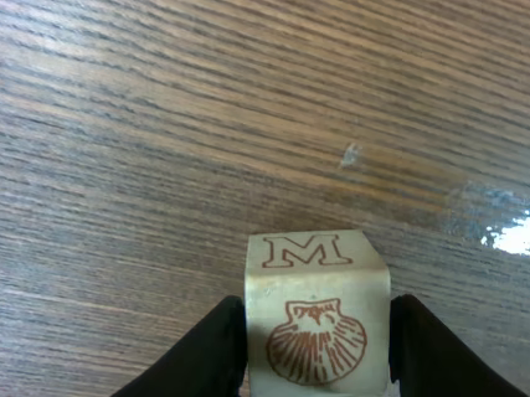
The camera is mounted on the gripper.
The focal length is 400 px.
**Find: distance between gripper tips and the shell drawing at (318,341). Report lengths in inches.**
0.4

